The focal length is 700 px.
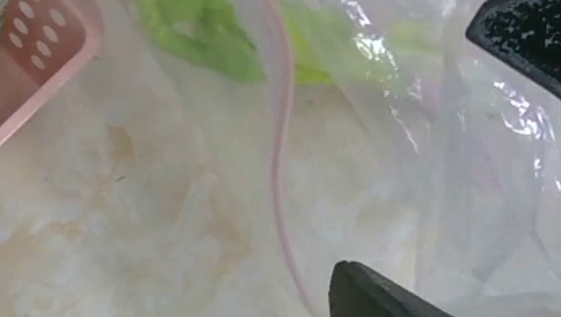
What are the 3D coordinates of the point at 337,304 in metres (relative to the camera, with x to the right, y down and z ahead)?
(0.011, 0.030, 0.148)

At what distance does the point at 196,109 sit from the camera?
0.382 metres

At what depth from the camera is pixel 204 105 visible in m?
0.385

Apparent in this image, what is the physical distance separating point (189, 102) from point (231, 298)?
10.7cm

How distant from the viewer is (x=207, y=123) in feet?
1.256

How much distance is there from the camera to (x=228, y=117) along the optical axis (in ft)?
1.281

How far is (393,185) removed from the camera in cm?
42.9

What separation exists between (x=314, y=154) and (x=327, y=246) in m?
0.052

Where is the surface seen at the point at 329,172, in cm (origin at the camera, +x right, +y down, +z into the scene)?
(2.6, 0.8, 41.1)

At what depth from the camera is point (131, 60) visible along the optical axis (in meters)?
0.371

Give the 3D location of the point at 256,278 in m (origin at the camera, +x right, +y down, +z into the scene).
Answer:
(-0.014, 0.064, 0.375)

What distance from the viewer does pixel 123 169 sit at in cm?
35.5

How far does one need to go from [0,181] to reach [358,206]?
0.201 metres

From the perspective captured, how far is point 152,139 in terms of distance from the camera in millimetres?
366

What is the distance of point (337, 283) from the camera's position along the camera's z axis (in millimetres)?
149

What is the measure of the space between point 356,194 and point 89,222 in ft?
0.514

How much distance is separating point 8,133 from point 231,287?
16.0 centimetres
